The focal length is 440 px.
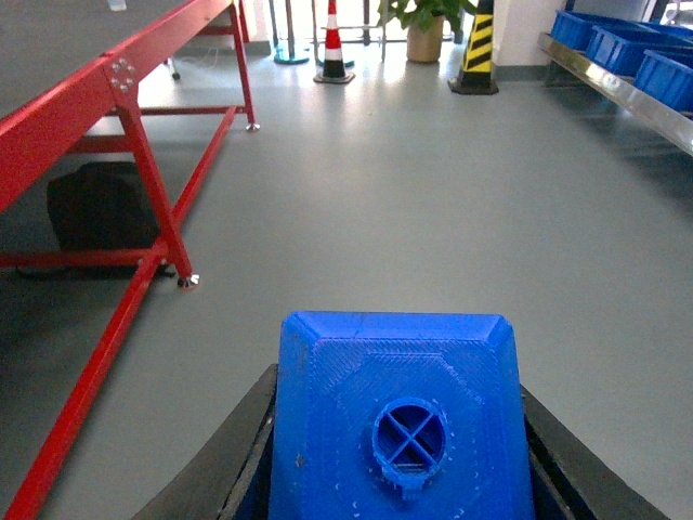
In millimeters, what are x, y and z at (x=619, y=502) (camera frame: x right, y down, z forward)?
(37, 32, 60)

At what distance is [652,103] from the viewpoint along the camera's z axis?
2002mm

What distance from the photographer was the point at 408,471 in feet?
0.215

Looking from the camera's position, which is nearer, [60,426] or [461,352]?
[461,352]

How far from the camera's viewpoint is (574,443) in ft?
0.220

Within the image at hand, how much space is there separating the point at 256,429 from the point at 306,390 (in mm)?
11

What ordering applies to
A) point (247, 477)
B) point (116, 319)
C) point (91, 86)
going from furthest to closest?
point (116, 319)
point (91, 86)
point (247, 477)

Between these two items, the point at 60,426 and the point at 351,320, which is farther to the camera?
the point at 60,426

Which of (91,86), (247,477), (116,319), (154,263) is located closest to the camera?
(247,477)

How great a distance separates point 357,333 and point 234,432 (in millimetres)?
24

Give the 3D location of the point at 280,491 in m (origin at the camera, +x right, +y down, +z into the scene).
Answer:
(-0.012, 0.036, 0.071)

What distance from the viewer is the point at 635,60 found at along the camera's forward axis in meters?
2.235

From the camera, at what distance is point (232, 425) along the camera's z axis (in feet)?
0.217

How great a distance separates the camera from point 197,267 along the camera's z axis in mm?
1703

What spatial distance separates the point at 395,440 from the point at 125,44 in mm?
1376

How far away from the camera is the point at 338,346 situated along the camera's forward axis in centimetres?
7.1

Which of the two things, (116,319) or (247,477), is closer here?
(247,477)

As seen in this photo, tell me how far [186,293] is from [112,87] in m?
0.746

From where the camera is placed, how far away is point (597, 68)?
7.934 ft

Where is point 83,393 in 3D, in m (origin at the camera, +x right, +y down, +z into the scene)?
(-0.678, 0.309, 1.095)

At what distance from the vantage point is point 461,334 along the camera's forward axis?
0.237ft

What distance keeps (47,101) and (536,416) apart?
1053mm
